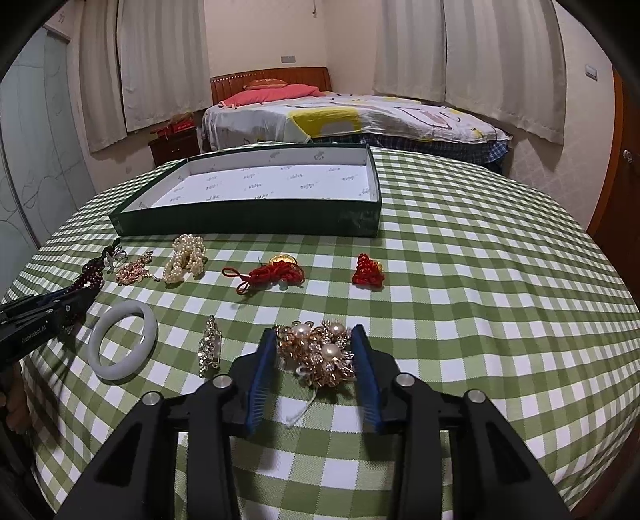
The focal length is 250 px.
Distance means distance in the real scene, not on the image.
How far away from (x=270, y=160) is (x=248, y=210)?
0.701 feet

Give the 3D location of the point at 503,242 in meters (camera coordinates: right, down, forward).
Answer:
(0.204, -0.034, 0.200)

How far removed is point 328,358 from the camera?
4.62 inches

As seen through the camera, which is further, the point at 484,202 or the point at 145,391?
the point at 484,202

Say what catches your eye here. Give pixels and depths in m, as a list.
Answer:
- crystal clip [210,346]: 0.132 m

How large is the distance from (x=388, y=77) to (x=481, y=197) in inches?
80.72

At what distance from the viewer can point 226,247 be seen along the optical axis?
0.216 metres

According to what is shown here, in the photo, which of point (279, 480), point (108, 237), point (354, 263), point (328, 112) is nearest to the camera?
point (279, 480)

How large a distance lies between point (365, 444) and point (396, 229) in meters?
0.186

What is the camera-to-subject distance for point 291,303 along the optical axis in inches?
6.39

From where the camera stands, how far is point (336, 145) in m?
0.346

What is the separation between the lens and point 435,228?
0.722 feet

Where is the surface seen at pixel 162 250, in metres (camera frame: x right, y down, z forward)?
(-0.157, -0.025, 0.223)

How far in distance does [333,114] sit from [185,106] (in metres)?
2.145

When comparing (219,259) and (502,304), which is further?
(219,259)

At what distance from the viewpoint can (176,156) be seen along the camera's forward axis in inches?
71.36

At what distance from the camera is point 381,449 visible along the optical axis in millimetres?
88

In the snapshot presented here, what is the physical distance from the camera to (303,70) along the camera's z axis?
2.096m
